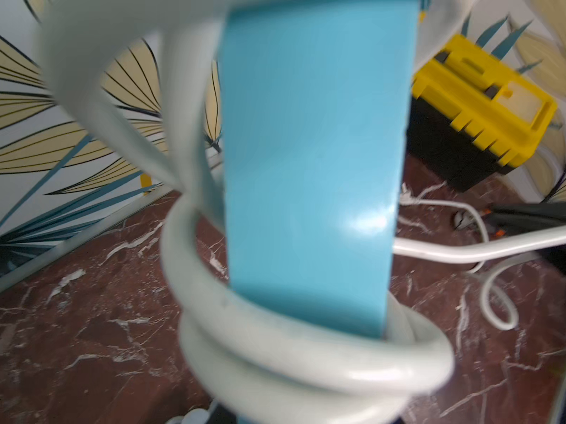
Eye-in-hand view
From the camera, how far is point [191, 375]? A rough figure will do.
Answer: I'd estimate 36cm.
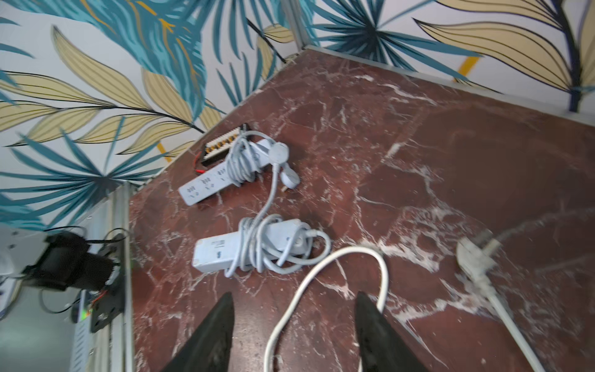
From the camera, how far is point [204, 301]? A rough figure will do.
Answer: I'd estimate 35cm.
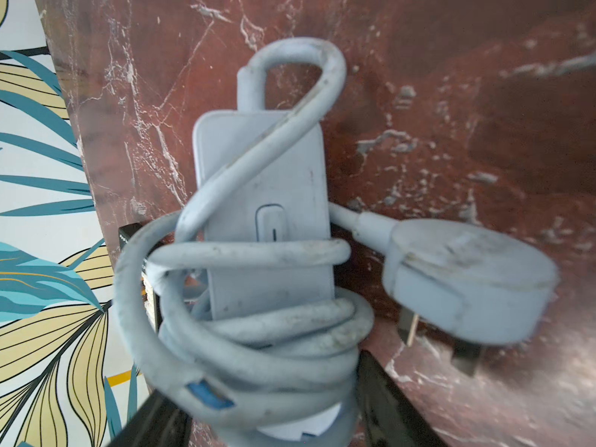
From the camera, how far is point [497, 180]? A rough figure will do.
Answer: I'd estimate 8cm.
